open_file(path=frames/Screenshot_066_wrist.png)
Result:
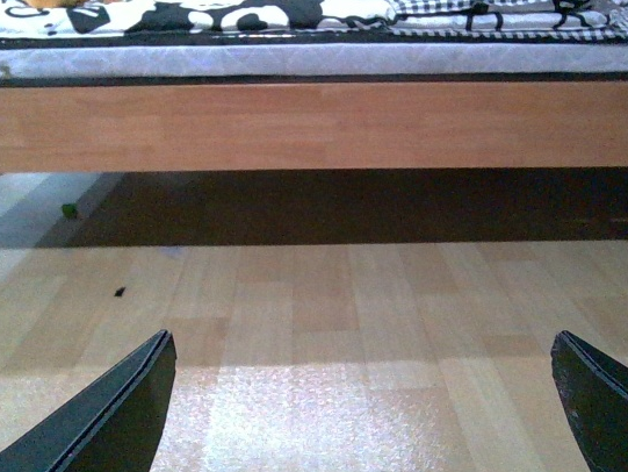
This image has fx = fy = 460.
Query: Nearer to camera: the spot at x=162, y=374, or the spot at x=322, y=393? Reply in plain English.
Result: I'd say the spot at x=162, y=374.
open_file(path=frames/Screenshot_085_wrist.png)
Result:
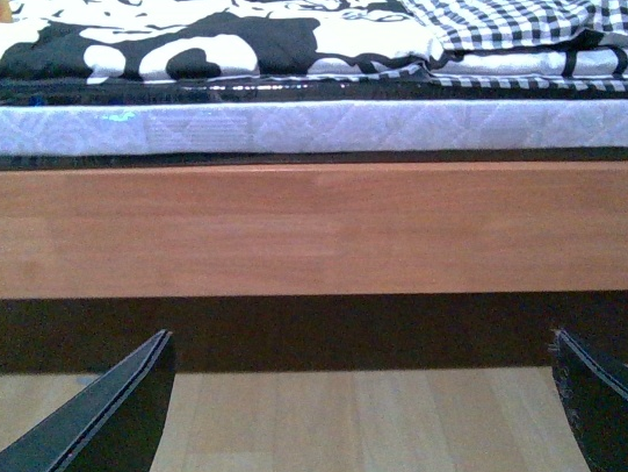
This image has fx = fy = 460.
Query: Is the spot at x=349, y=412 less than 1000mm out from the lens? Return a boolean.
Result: True
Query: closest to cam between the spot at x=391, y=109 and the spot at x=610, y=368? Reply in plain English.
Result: It looks like the spot at x=610, y=368 is nearer.
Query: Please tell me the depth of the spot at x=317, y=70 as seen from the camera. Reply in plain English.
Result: It's about 506mm away.
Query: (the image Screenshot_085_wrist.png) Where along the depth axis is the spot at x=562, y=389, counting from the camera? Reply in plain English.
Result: About 92mm.
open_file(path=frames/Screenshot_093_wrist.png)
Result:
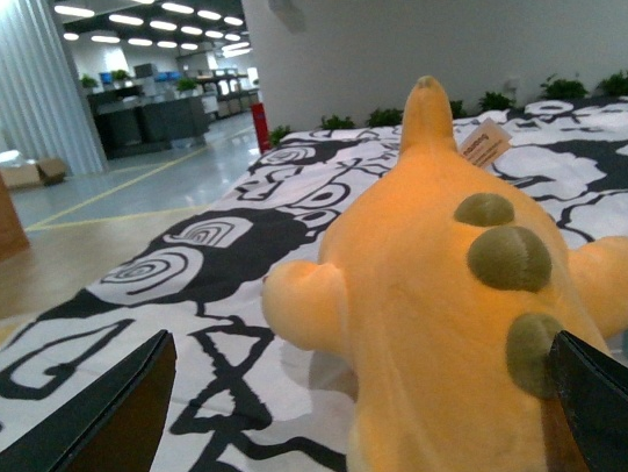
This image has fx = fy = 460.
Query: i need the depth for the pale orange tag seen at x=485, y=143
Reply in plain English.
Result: It's roughly 282mm from the lens.
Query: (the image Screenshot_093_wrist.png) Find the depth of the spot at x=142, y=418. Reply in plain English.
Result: Depth: 85mm.
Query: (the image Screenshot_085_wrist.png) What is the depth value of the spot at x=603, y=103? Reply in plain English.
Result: 490mm from the camera.
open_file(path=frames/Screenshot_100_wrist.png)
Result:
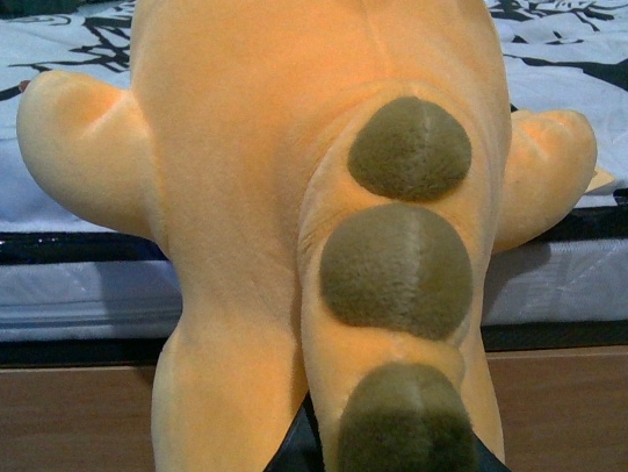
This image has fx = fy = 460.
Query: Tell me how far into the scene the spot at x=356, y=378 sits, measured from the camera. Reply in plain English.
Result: 61mm, roughly.
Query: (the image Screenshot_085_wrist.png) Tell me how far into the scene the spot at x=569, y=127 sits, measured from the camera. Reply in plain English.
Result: The camera is 502mm from the spot at x=569, y=127.
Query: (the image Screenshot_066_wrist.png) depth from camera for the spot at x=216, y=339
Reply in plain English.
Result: 901mm.
